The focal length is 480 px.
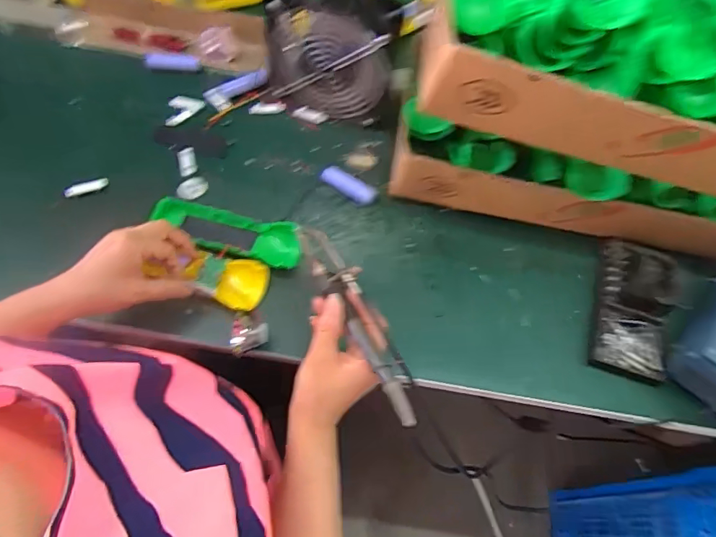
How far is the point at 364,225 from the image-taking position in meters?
0.57

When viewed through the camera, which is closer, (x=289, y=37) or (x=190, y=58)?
(x=289, y=37)

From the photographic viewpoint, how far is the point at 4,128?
585 millimetres

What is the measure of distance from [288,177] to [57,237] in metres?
0.26

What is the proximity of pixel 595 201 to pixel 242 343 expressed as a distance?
395mm

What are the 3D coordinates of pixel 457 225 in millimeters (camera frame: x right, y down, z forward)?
(118, -51, 577)

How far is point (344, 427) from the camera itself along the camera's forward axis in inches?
43.86

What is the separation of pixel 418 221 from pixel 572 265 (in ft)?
0.60

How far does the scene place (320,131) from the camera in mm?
632

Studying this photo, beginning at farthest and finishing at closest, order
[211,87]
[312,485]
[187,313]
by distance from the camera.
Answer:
[211,87] > [187,313] > [312,485]

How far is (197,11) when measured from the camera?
66.2cm

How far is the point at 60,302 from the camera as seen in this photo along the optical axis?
1.316 feet

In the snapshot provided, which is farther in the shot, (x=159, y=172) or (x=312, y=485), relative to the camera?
(x=159, y=172)

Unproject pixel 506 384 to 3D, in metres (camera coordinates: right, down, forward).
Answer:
(0.152, 0.119, 0.496)

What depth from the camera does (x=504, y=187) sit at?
1.704 feet

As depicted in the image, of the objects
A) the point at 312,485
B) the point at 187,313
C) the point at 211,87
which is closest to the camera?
the point at 312,485

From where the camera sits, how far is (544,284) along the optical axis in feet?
1.80

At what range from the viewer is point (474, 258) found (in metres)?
0.56

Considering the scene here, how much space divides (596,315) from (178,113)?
55.8 centimetres

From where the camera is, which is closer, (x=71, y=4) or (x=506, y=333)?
(x=506, y=333)

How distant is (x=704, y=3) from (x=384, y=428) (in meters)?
0.93

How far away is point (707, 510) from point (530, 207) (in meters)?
0.53

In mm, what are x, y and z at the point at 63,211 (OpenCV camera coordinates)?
(-329, -63, 539)
